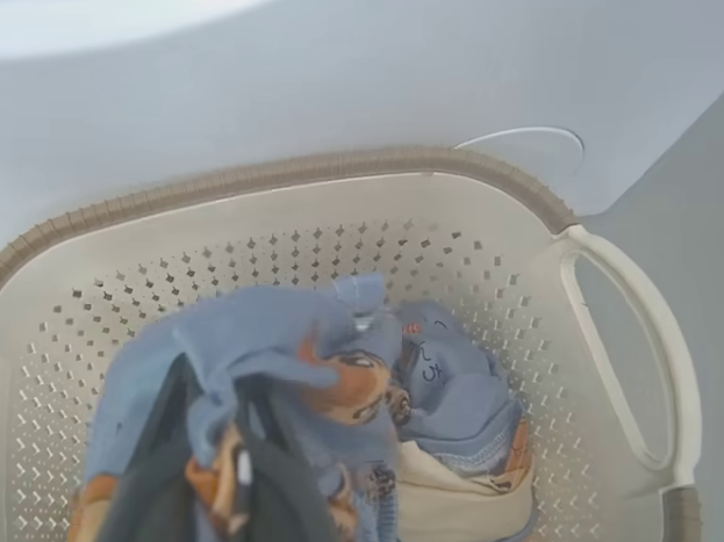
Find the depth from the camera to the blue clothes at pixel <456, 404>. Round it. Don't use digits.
Twenty-six centimetres
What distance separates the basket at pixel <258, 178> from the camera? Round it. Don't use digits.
Twenty-seven centimetres
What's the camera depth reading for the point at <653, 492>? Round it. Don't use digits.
Twenty-four centimetres
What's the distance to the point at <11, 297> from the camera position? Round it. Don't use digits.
Twenty-three centimetres
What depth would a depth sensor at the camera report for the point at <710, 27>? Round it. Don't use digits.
Twenty-six centimetres
